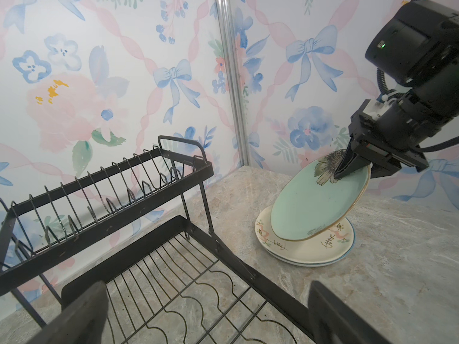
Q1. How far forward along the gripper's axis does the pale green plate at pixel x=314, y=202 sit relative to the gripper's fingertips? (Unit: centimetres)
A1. Looks like 25.9 cm.

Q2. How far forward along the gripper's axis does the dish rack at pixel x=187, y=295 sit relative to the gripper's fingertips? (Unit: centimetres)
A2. Looks like 19.9 cm.

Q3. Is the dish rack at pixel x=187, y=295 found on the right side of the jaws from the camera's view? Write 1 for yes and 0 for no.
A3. 0

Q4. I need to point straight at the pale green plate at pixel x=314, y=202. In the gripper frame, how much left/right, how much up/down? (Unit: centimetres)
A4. The sideways and vertical offset from the gripper's axis to the pale green plate at pixel x=314, y=202 is 20.5 cm to the right and 12.8 cm down.

